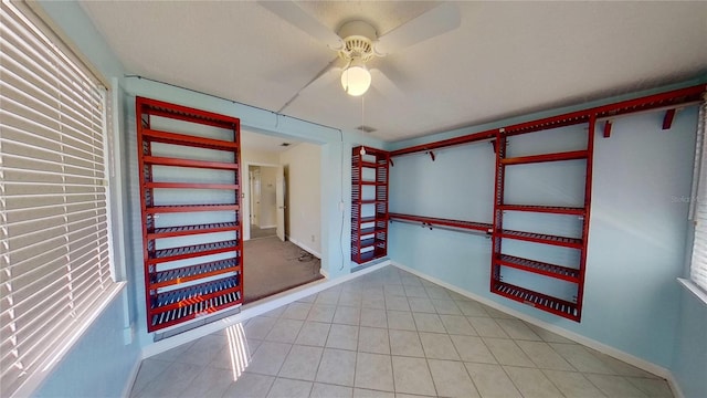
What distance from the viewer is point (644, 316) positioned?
5.54 feet

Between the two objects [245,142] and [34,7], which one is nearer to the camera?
[34,7]

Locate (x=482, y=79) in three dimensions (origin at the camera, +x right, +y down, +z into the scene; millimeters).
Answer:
(943, -878, 1544)

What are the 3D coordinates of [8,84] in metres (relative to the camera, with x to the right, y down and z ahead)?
(-1.00, -0.33, 0.61)

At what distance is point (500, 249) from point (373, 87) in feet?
7.30

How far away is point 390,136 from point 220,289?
9.44ft

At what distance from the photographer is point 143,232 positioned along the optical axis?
5.17 ft

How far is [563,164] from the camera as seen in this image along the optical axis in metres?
2.00

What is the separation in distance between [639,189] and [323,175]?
3.03 meters

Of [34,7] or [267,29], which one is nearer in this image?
[34,7]

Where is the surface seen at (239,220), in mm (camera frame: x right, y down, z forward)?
(-1115, 210, 2055)

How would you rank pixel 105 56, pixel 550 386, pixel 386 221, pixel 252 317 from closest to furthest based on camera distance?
pixel 105 56 → pixel 550 386 → pixel 252 317 → pixel 386 221

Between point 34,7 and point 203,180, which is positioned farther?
point 203,180

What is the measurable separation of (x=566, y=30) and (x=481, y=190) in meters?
1.80

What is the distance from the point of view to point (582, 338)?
192 cm

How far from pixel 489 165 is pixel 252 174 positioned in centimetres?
677

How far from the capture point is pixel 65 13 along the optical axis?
900 millimetres

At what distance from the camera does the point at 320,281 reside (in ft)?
9.67

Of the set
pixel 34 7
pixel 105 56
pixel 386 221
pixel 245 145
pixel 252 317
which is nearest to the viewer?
pixel 34 7

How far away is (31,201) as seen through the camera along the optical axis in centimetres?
76

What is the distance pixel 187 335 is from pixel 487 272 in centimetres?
320

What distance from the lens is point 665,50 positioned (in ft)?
3.97

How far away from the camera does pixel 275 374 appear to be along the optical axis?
1.58m
